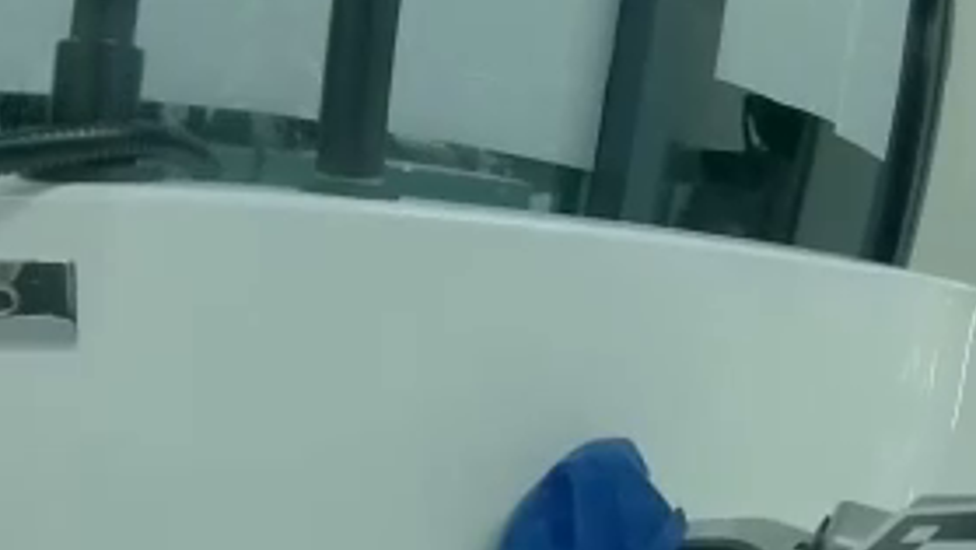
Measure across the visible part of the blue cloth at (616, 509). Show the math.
Actual size ≈ 6.9 cm
Opposite edges: (514, 513), (678, 508)
Size in pixels = √((678 - 514)² + (513 - 508)²) = 164 px
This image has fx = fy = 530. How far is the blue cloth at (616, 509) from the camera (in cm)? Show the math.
Distance from the camera = focal length · actual size / size in pixels = 530 · 6.9 / 164 = 22.3 cm
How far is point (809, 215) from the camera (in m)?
1.032
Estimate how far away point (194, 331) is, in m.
0.157
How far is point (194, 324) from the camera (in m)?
0.156
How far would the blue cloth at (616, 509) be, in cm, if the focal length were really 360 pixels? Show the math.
Distance from the camera = focal length · actual size / size in pixels = 360 · 6.9 / 164 = 15.1 cm
